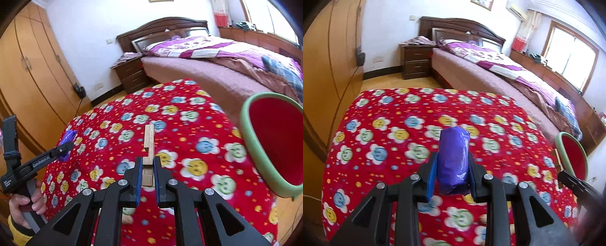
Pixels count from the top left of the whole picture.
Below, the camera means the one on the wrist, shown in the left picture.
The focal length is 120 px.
Relative to the camera, the spot at x=194, y=167 sits at a depth of 16 centimetres.
As far as I can tell, the red cloth @ x=170, y=117 is 26 centimetres from the camera.
From where the picture was taken, the notched wooden strip @ x=148, y=144 is about 13 centimetres away.
